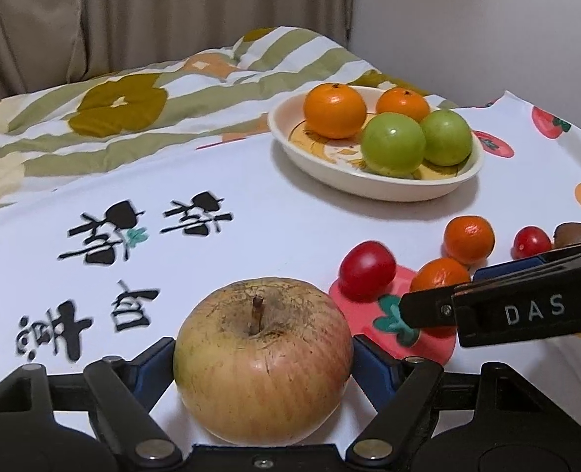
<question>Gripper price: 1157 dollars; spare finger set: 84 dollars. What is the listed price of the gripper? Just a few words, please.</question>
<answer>1157 dollars</answer>
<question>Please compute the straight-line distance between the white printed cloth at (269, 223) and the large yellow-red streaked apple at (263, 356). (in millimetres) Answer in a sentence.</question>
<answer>The distance is about 154 mm.</answer>
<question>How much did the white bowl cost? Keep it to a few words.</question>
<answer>The photo can't tell.</answer>
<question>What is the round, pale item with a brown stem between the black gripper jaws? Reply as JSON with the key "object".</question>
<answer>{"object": "apple"}</answer>
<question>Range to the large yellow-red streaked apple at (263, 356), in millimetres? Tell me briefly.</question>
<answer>111 mm or so.</answer>
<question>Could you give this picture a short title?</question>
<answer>Gripper and fruit on a printed cloth</answer>
